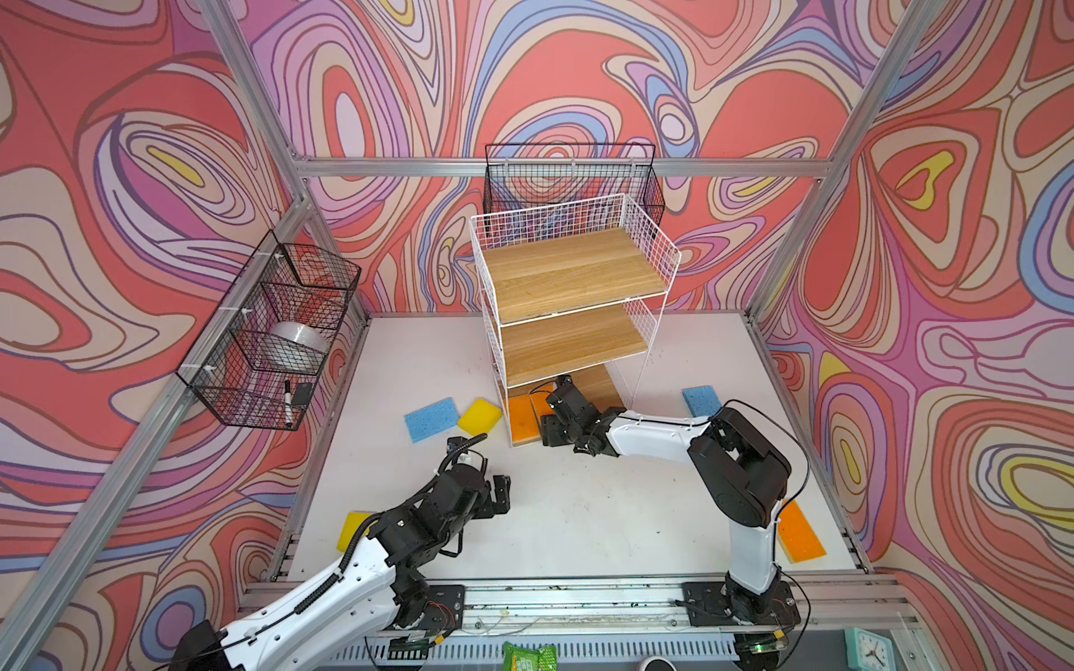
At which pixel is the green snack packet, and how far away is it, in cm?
(514, 656), 68.4 cm
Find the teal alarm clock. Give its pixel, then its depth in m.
(866, 651), 0.689 m
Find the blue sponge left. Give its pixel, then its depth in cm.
(438, 417), 99.1 cm
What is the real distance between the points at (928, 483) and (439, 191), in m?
1.136
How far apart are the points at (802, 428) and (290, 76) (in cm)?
139.0
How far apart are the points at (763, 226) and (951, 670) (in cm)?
95.3
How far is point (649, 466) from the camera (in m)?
0.926
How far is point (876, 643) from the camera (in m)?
0.697
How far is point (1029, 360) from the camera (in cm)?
56.7
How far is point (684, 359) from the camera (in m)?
1.135
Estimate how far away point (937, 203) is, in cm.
70.2
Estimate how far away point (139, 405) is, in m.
0.577
